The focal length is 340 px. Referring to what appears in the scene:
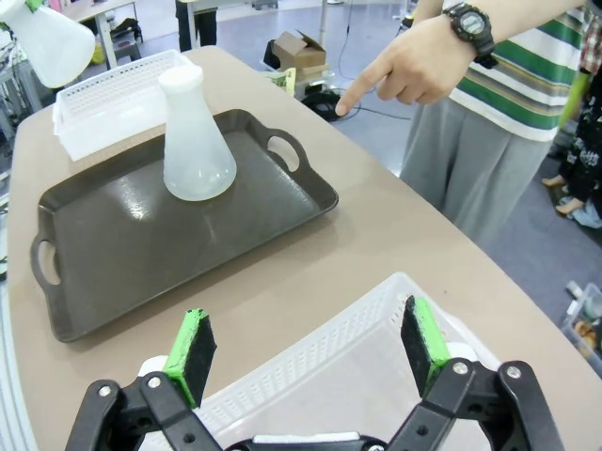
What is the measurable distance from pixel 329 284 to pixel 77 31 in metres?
0.47

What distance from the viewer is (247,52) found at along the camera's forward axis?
2.98 meters

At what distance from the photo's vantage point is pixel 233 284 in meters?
0.38

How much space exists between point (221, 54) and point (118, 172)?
0.51 m

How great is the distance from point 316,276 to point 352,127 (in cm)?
192.9

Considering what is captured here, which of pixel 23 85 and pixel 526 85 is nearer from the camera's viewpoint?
pixel 526 85

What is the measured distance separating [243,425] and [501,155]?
0.70m

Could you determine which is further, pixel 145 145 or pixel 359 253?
pixel 145 145

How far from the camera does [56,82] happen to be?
0.35m

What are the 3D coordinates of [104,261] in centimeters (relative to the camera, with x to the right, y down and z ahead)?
(-25.3, 3.5, 38.6)

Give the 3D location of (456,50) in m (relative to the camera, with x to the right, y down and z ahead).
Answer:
(0.162, -0.192, 0.295)

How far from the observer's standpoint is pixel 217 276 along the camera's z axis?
0.39 metres

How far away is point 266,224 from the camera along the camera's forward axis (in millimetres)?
430

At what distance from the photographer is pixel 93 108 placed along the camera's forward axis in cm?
63.3

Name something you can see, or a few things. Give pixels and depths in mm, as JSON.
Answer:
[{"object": "dark brown tray", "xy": [122, 244], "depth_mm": 404}]

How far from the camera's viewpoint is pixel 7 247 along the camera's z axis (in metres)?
0.40

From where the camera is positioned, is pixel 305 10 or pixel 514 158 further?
pixel 305 10

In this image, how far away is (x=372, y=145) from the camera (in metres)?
2.02
